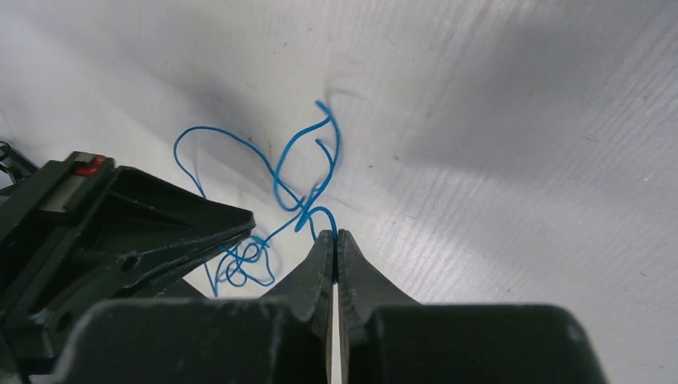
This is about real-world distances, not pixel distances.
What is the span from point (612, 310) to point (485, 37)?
138mm

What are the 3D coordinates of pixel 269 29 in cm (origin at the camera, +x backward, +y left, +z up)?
(-17.5, 3.4, 8.3)

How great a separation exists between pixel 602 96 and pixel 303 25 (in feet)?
0.421

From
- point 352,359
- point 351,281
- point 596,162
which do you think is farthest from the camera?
point 596,162

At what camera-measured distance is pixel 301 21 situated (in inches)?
6.49

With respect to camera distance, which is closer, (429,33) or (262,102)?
(429,33)

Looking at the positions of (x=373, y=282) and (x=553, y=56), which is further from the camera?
(x=553, y=56)

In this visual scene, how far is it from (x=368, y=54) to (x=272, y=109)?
0.070m

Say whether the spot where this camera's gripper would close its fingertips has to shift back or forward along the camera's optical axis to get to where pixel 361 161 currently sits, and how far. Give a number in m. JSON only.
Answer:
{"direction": "forward", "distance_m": 0.038}

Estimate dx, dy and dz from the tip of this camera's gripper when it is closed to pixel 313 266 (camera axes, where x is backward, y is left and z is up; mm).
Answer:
(50, 6, -3)

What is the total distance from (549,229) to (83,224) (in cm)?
21.3

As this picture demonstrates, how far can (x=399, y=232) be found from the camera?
0.198 meters

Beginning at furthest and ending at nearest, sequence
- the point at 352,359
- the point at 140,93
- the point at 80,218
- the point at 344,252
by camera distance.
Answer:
the point at 140,93 > the point at 80,218 > the point at 344,252 > the point at 352,359

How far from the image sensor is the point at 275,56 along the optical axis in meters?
0.182

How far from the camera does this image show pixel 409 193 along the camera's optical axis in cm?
18.2

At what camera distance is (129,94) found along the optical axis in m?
0.263

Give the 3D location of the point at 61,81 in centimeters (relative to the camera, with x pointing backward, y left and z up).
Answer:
(-30.3, 24.3, 9.8)

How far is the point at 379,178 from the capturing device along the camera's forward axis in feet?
0.615

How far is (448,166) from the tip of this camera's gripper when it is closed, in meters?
0.064

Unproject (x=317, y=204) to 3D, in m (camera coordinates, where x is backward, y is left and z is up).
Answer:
(-0.221, 0.012, -0.008)

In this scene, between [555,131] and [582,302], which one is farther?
[582,302]

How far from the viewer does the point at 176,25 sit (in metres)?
0.205

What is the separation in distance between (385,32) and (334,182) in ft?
0.286

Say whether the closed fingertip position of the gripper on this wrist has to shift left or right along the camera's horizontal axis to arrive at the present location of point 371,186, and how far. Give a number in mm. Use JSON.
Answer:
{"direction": "right", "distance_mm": 21}

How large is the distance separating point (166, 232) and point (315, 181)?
0.087 metres

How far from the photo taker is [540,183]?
147 mm

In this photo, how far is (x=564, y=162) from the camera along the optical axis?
13.8 centimetres
